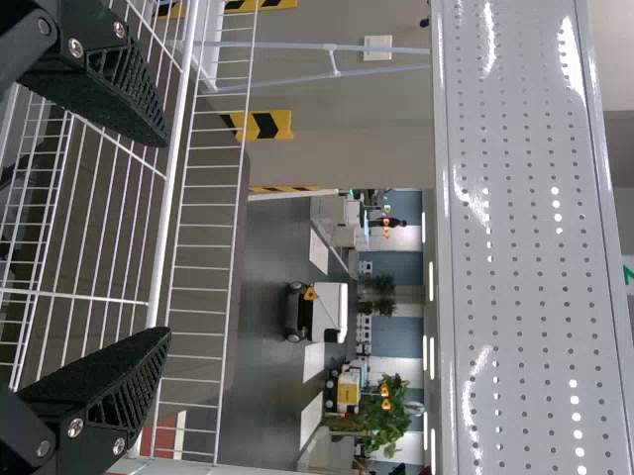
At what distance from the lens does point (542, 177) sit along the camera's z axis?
0.446 meters

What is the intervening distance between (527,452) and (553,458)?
24mm

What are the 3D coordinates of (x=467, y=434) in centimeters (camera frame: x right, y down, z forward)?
(14.9, 20.6, 39.7)

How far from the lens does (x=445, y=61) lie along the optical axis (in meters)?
0.494

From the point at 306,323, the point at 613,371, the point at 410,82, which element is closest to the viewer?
the point at 613,371

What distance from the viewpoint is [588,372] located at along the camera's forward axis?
1.301ft

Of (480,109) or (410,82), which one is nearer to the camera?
(480,109)

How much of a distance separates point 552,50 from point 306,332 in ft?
14.838

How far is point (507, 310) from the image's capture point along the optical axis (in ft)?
1.374

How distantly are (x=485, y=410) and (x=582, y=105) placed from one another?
37.0 cm

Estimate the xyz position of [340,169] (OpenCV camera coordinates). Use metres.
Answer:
(0.099, -0.346, 2.060)

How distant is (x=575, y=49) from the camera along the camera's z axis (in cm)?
47.6

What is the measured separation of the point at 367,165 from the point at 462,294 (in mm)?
1619

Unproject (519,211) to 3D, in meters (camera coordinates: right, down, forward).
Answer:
(0.225, -0.027, 0.441)

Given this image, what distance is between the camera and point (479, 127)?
469 mm

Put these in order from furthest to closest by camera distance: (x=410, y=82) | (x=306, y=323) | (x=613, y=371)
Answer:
(x=306, y=323) > (x=410, y=82) > (x=613, y=371)

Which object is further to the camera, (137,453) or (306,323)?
(306,323)

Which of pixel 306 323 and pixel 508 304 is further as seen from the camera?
pixel 306 323

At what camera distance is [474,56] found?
490 mm

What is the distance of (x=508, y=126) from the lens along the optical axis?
0.465 m

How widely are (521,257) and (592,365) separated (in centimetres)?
12.8

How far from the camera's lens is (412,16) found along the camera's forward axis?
1.678 metres

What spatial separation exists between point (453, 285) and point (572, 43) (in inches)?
13.41
